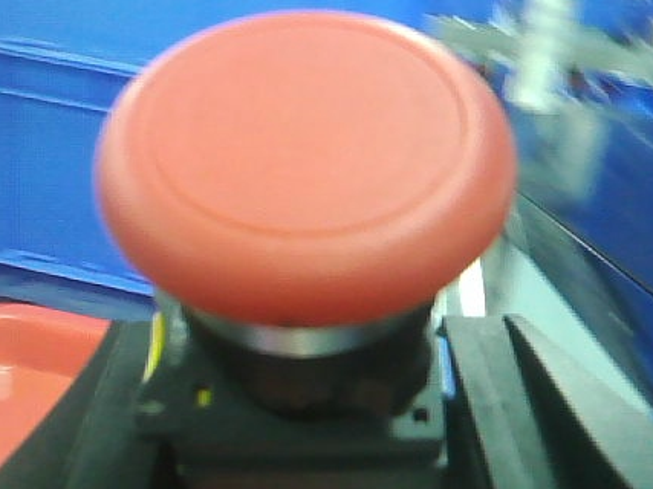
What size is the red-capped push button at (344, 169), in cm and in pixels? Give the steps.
Actual span ~ 4.4 cm
Endpoints: (98, 169), (514, 169)
Apparent span = 514 - 98 = 416 px
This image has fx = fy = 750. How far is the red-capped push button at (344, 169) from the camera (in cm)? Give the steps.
Depth = focal length * actual span / apparent span = 750 * 4.4 / 416 = 7.9 cm
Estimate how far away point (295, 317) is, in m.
0.072
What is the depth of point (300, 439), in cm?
8.7
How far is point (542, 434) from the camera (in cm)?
8.9
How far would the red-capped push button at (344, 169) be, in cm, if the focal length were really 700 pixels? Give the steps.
Depth = focal length * actual span / apparent span = 700 * 4.4 / 416 = 7.4 cm
